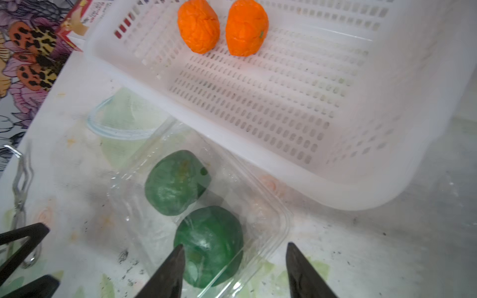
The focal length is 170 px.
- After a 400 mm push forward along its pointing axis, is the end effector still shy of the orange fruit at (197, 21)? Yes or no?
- no
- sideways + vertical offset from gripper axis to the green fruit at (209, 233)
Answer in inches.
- left 1.0 in, down 1.9 in
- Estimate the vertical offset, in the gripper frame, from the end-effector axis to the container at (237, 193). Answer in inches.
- down 2.1 in
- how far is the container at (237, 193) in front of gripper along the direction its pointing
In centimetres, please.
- ~11.5 cm
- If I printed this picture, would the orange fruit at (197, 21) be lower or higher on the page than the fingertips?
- higher
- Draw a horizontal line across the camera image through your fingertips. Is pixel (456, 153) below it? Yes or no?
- no
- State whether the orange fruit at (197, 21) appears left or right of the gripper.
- left
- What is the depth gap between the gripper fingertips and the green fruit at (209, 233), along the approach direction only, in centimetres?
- ~5.2 cm
